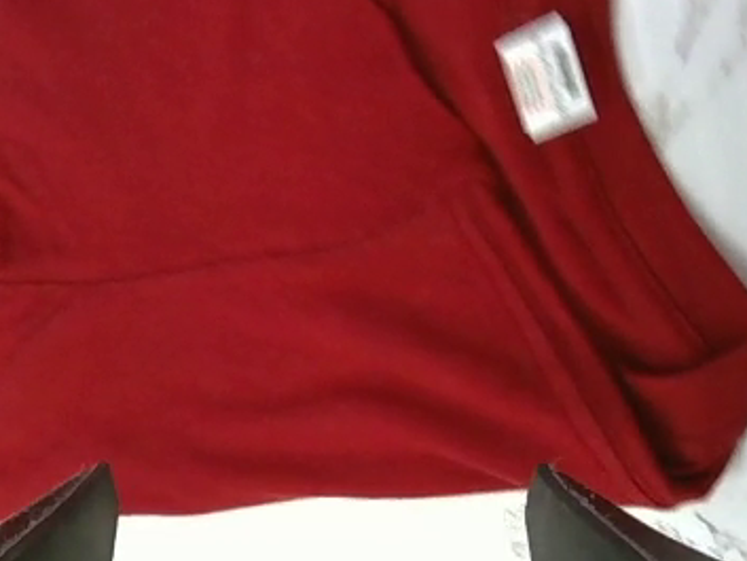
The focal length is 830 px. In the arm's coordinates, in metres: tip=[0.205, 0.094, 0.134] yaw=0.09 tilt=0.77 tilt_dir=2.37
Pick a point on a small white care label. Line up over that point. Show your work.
Small white care label: at (538, 53)
Where the gripper would land: (533, 338)
Offset right in the image ≈ -0.003 m
Offset up in the image ≈ 0.080 m
Image right, in the arm's axes = (cos(yaw), sin(yaw)) = (cos(0.09), sin(0.09)) = (0.996, 0.090)
Image up, in the arm's axes = (-sin(yaw), cos(yaw)) = (-0.090, 0.996)
Move = offset right × image right + offset up × image up = -0.003 × (0.996, 0.090) + 0.080 × (-0.090, 0.996) = (-0.010, 0.079) m
New position = tip + move = (0.205, 0.094) + (-0.010, 0.079) = (0.195, 0.173) m
Length of the move = √((-0.010)² + 0.079²) = 0.080 m
Already lined up (within 0.02 m)? 0.080 ≥ 0.02, so no
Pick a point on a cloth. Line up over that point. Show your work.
Cloth: at (64, 168)
Where the gripper would land: (533, 338)
Offset right in the image ≈ -0.190 m
Offset up in the image ≈ 0.044 m
Image right, in the arm's axes = (cos(yaw), sin(yaw)) = (cos(0.09), sin(0.09)) = (0.996, 0.090)
Image up, in the arm's axes = (-sin(yaw), cos(yaw)) = (-0.090, 0.996)
Move = offset right × image right + offset up × image up = -0.190 × (0.996, 0.090) + 0.044 × (-0.090, 0.996) = (-0.193, 0.027) m
New position = tip + move = (0.205, 0.094) + (-0.193, 0.027) = (0.012, 0.121) m
Length of the move = √((-0.193)² + 0.027²) = 0.195 m
Already lined up (within 0.02 m)? 0.195 ≥ 0.02, so no
